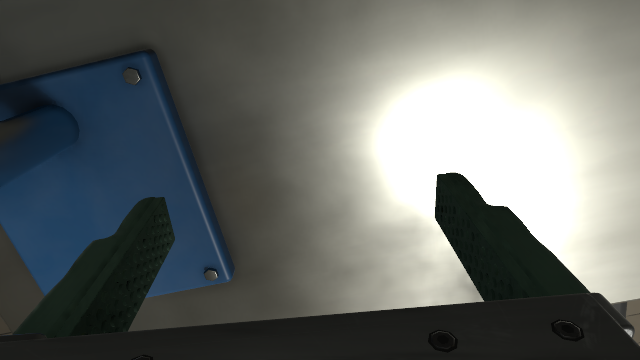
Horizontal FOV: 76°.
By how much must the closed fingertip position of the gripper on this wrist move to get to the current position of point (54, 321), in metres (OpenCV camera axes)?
(-0.056, 0.023, -0.066)

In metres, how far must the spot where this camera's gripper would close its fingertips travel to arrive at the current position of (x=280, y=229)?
0.184

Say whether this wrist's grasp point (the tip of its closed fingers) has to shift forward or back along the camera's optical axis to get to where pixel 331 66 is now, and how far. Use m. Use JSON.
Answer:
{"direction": "forward", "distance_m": 0.127}

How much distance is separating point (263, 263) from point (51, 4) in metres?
0.244

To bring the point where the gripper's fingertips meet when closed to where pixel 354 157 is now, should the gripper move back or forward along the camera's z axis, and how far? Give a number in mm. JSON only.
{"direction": "forward", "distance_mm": 155}

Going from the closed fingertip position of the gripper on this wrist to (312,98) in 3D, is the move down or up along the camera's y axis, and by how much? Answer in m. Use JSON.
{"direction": "up", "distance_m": 0.070}

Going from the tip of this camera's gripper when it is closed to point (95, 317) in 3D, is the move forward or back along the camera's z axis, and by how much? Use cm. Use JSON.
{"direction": "back", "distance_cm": 5.8}

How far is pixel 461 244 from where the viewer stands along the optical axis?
0.136m

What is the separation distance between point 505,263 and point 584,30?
255 mm

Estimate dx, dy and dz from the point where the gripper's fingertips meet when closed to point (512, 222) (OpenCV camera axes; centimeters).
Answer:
(6.4, 0.2, -4.1)

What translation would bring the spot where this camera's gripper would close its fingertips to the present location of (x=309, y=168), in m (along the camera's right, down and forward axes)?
(-0.001, -0.020, 0.158)

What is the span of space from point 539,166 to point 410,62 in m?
0.135

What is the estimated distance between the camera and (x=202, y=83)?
0.294 m

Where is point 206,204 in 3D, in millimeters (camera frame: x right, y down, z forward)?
(-87, 19, 316)

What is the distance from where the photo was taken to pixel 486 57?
0.950ft

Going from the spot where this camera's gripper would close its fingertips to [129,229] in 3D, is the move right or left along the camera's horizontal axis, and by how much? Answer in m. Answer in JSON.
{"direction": "left", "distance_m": 0.057}

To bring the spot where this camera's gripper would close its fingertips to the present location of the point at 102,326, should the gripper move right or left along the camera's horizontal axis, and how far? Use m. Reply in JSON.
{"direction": "left", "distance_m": 0.050}

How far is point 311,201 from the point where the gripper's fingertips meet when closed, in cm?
16.9

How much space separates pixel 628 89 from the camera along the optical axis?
300 mm

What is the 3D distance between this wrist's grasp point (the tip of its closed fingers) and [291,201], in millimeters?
170
